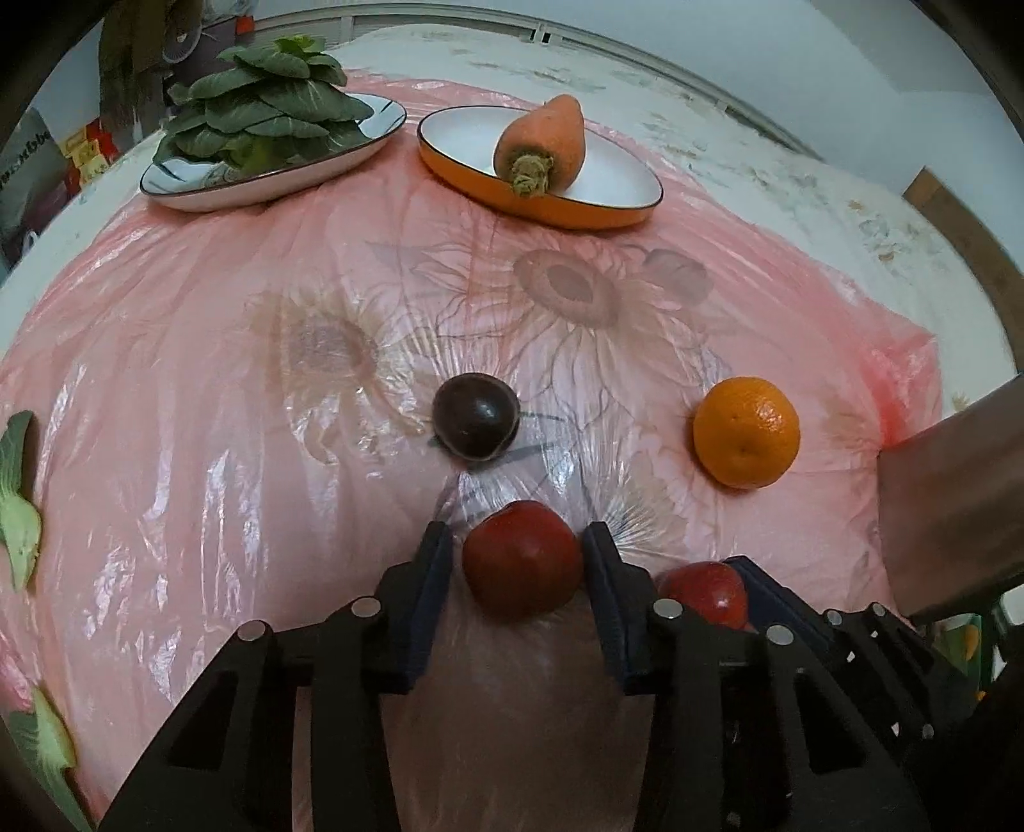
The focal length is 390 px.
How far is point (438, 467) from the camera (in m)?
0.113
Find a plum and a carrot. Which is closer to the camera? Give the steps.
Plum: pixel (475, 416), depth ≈ 10.7 cm
Carrot: pixel (544, 151), depth ≈ 15.8 cm
Comparison: 10.7 < 15.8
Closer to the camera: plum
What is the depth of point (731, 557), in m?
0.119
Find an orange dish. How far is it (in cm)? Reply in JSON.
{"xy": [576, 212], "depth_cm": 18.1}
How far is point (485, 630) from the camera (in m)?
0.096
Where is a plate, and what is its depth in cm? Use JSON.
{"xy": [269, 180], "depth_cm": 13.5}
